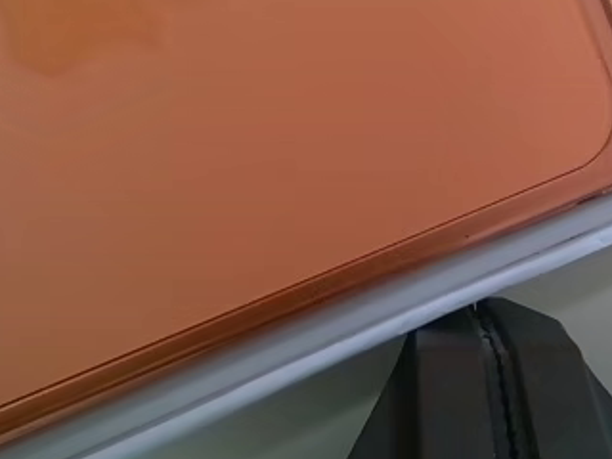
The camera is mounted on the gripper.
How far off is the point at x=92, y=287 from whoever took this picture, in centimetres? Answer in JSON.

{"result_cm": 8}

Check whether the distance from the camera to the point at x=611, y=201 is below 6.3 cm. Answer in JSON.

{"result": false}

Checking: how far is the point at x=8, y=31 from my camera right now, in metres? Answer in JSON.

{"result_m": 0.08}

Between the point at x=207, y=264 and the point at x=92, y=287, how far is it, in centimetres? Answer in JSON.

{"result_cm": 1}

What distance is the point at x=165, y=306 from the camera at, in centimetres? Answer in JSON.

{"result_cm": 8}

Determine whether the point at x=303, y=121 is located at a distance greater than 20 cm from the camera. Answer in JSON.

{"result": false}

